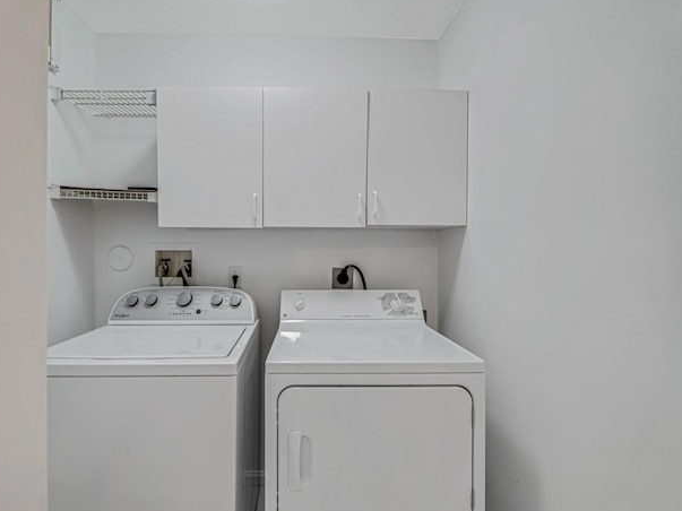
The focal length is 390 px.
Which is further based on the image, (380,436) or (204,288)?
(204,288)

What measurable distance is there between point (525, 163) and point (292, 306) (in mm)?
1282

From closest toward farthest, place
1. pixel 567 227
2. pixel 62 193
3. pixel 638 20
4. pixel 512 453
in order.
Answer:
pixel 638 20 → pixel 567 227 → pixel 512 453 → pixel 62 193

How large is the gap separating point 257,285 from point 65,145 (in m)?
1.19

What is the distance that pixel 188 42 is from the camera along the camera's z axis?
225cm

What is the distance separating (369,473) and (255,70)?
2123mm

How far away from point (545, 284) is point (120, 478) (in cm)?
154

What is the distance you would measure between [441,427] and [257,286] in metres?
1.35

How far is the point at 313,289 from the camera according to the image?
2.26 metres

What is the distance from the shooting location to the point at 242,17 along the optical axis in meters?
2.06

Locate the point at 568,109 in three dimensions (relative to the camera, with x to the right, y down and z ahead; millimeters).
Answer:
(669, -431, 1150)

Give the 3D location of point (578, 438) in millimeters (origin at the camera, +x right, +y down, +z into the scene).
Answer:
(675, 519, 1105)

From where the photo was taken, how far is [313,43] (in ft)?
7.47

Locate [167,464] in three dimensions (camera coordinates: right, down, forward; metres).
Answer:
(-0.58, 0.70, 1.32)

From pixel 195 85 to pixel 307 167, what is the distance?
930mm

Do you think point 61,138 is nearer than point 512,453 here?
No

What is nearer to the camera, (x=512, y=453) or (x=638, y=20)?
(x=638, y=20)

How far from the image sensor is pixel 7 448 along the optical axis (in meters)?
0.43

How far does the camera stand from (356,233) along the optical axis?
232cm

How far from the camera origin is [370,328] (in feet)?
6.58

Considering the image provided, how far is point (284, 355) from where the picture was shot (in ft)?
4.68

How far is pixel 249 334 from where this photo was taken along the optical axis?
184 centimetres

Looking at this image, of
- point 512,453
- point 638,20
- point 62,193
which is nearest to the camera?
point 638,20
